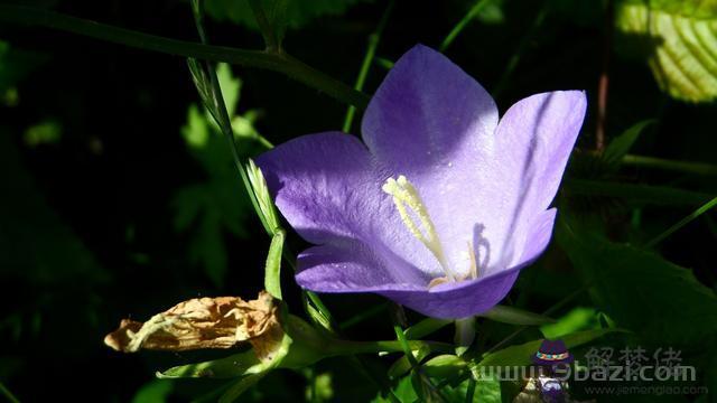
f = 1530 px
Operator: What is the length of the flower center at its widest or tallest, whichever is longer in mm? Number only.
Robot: 17
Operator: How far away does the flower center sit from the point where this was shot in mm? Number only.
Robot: 215
